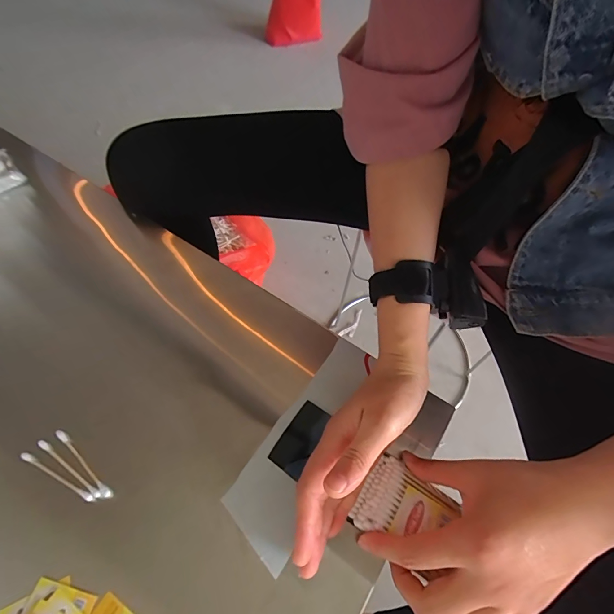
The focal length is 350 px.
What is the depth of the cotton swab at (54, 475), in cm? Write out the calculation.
Endpoints: (21, 453), (94, 501)
Physical size ≈ 6.9 cm
Size in the image = √((94 - 21)² + (501 - 453)²) = 87 px
Distance = focal length · physical size / size in the image = 350 · 6.9 / 87 = 27.8 cm
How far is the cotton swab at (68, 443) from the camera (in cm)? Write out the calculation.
Endpoints: (56, 431), (108, 499)
Physical size ≈ 7.0 cm
Size in the image = √((108 - 56)² + (499 - 431)²) = 86 px
Distance = focal length · physical size / size in the image = 350 · 7.0 / 86 = 28.5 cm
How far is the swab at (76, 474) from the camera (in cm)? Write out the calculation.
Endpoints: (39, 440), (96, 495)
Physical size ≈ 6.4 cm
Size in the image = √((96 - 39)² + (495 - 440)²) = 79 px
Distance = focal length · physical size / size in the image = 350 · 6.4 / 79 = 28.4 cm
